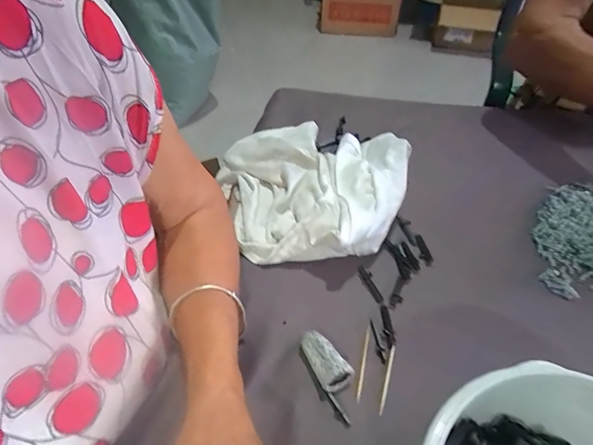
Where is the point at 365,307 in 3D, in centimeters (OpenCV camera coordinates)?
(6.1, 7.5, 32.5)

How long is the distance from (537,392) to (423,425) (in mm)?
76

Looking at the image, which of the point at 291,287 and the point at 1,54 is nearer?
the point at 1,54

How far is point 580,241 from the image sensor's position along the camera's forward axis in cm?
34.6

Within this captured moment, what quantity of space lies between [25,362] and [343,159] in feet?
0.999

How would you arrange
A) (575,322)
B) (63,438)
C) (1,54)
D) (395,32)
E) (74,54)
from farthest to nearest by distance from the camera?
(395,32) → (575,322) → (63,438) → (74,54) → (1,54)

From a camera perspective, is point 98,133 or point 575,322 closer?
point 98,133

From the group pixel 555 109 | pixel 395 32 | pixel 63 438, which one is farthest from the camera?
pixel 395 32

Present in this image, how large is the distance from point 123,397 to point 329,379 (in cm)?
13.9

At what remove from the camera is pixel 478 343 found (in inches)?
11.78

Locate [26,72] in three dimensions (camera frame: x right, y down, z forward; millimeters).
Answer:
(-127, -71, 174)

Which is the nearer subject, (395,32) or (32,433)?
(32,433)

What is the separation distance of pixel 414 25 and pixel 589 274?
198.8 cm

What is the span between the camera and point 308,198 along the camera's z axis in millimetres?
367

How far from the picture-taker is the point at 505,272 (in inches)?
13.67

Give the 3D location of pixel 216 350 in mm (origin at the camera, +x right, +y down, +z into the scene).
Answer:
(-53, 84, 243)

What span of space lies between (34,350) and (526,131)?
1.851 ft

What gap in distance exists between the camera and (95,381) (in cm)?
21.8

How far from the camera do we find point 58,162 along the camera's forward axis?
190 mm

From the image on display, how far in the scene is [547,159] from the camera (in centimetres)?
46.9

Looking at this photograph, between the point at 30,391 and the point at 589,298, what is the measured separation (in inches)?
16.14

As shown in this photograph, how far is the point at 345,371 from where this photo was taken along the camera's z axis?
26.7 cm

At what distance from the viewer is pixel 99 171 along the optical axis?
220 millimetres
